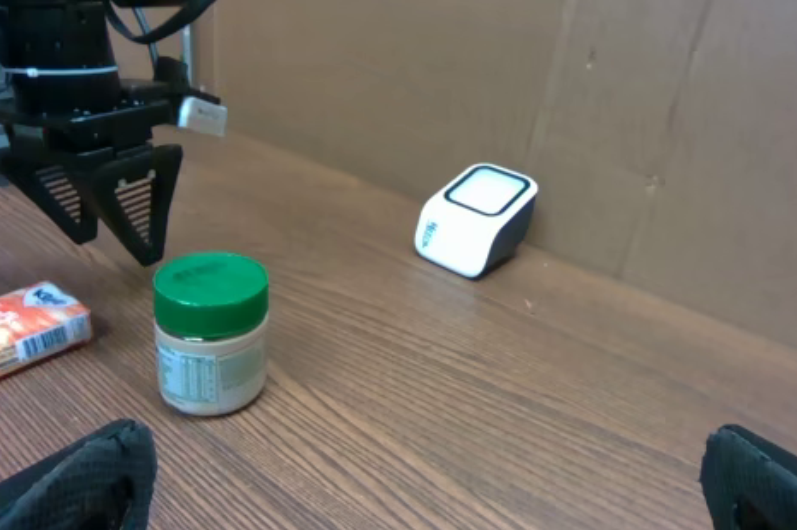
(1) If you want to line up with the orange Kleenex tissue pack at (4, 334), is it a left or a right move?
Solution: Left.
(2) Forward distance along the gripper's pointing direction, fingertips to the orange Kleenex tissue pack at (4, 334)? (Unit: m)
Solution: 0.220 m.
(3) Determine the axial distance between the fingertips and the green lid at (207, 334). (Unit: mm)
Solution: 196 mm.
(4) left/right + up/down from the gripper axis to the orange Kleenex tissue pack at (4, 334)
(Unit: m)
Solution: Left 0.278 m and down 0.123 m.
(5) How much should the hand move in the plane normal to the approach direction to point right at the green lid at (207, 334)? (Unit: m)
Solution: Left 0.136 m and down 0.106 m.
